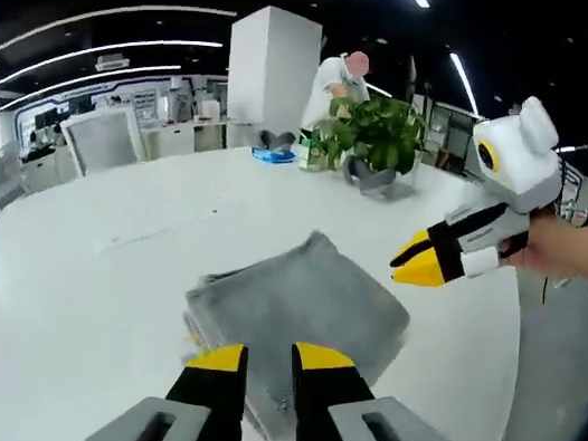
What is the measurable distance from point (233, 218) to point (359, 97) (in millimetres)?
1347

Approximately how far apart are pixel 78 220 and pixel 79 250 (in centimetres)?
14.5

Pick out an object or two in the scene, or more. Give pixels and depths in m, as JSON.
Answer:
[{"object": "grey towel", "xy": [294, 307], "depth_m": 0.213}, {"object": "white table", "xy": [76, 268], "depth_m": 0.241}]

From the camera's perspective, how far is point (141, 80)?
4683 mm

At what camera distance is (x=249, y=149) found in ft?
3.567

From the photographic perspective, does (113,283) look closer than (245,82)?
Yes

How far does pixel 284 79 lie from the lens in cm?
295.6

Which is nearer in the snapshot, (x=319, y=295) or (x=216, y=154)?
(x=319, y=295)

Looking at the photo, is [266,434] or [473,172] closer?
[266,434]

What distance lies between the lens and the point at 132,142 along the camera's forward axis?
2.728 ft

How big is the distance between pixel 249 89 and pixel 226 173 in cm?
301.5

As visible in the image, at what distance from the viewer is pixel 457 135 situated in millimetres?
5384

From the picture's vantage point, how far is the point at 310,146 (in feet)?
2.469

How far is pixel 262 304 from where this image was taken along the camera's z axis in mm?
210

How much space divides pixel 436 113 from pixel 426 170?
244.27 inches

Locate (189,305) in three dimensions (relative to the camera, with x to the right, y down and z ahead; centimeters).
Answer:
(-9.6, 7.8, 19.4)

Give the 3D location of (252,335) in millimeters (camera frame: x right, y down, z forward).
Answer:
(-34, 96, 180)

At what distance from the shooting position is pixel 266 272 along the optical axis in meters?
0.242
